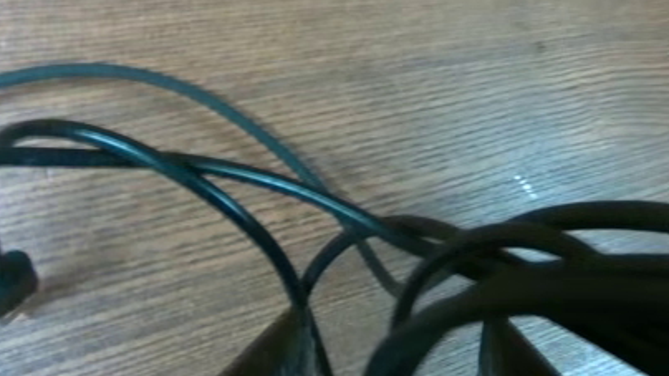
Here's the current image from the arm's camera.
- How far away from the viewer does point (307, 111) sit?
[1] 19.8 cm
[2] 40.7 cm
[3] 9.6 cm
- 1
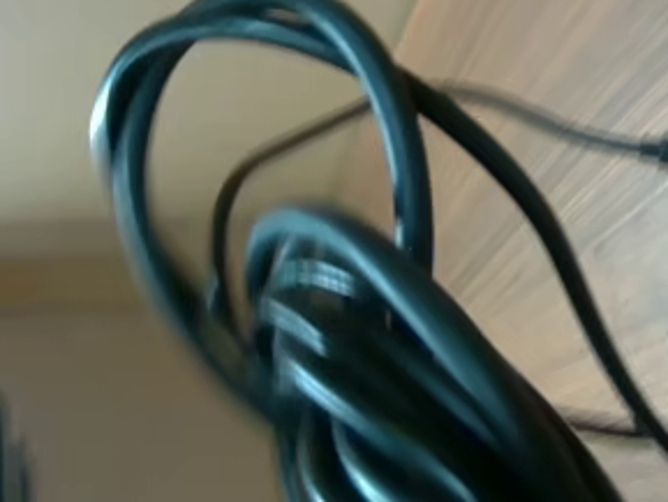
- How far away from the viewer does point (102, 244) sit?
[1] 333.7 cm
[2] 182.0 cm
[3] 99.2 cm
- 3
